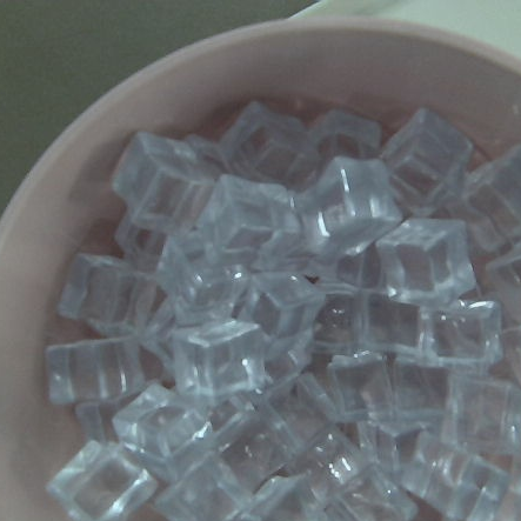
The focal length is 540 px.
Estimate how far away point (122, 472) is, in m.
0.17
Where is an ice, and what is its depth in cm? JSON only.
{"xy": [102, 485], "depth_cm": 17.0}
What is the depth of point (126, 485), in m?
0.17
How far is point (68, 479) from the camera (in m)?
0.17
